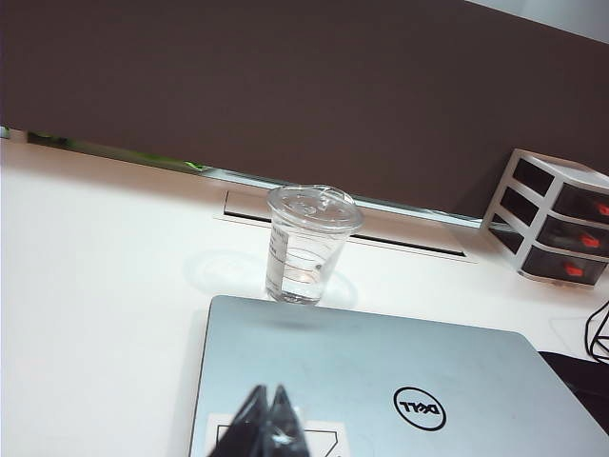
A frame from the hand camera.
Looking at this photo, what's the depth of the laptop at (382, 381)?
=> 33.8 cm
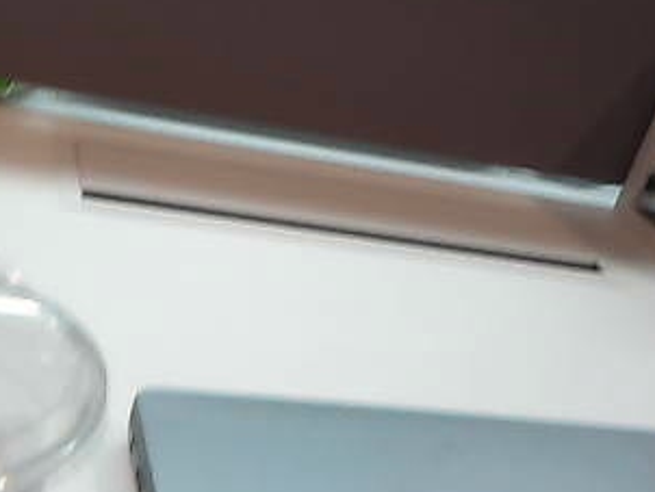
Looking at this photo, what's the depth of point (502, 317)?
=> 59.2 cm
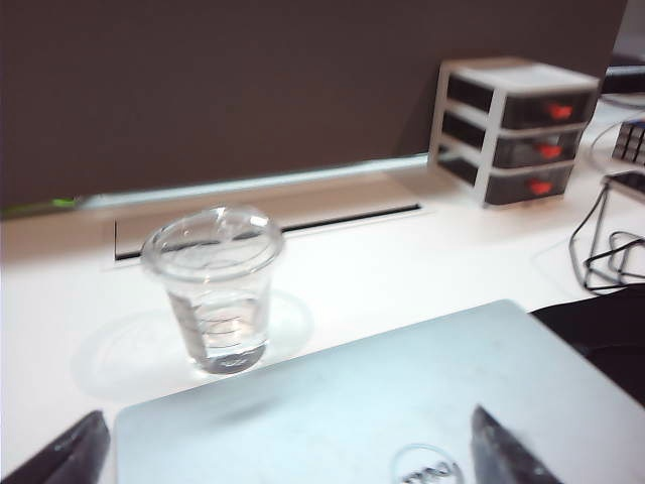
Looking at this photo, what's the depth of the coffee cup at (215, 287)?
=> 28.8 cm
